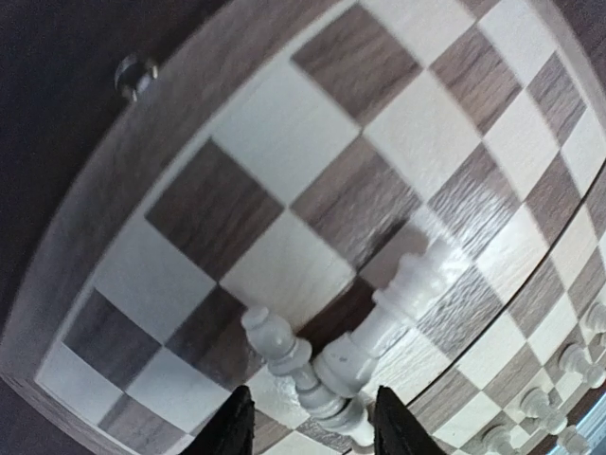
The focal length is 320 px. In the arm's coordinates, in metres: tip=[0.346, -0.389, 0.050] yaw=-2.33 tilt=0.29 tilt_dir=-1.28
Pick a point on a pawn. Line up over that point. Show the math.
Pawn: at (573, 360)
Where the gripper would land: (315, 402)
Error right in the picture ≈ 0.138 m
Error up in the picture ≈ -0.016 m (as if seen from straight overhead; perspective puts the point's pixel above the landing spot)
Picture right, in the arm's axes = (cos(yaw), sin(yaw)) = (cos(-2.33), sin(-2.33)) = (-0.688, -0.725)
Picture up, in the arm's axes = (-sin(yaw), cos(yaw)) = (0.725, -0.688)
Move = error right · picture right + error up · picture up = 0.138 · (-0.688, -0.725) + (-0.016) · (0.725, -0.688) = (-0.107, -0.089) m
Goal = tip + move = (0.346, -0.389) + (-0.107, -0.089) = (0.239, -0.478) m
Distance to move = √((-0.107)² + (-0.089)²) = 0.139 m
Lined up before moving (within 0.02 m)? 0.139 ≥ 0.02, so no
